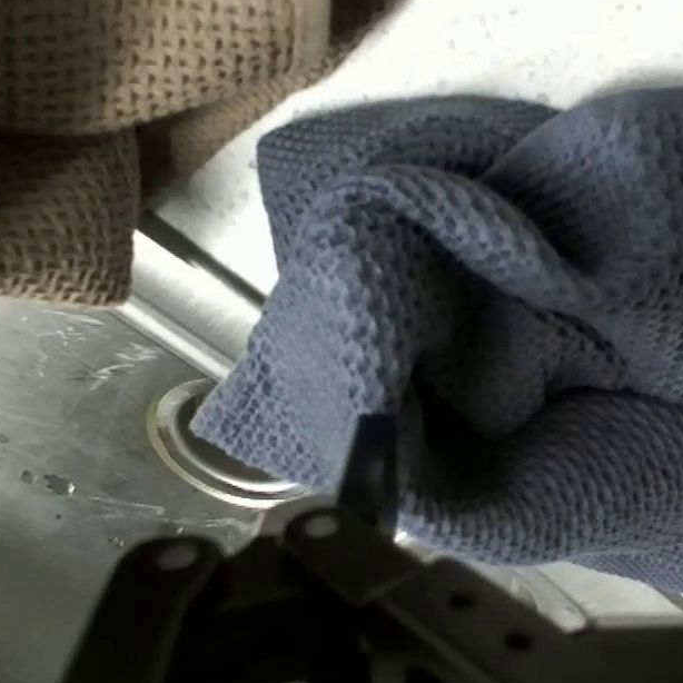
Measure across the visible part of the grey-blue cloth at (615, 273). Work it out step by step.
Real span ≈ 12.2 cm
Opposite edges: (549, 560), (658, 90)
Span in pixels = √((658 − 549)² + (560 − 90)²) = 482 px
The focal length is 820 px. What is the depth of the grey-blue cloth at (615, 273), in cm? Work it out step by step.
Distance = focal length × real span / span in pixels = 820 × 12.2 / 482 = 20.8 cm
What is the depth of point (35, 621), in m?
0.560
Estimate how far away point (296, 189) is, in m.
0.219
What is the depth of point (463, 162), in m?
0.202
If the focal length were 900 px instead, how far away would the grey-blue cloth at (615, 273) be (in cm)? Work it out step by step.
Distance = focal length × real span / span in pixels = 900 × 12.2 / 482 = 22.8 cm
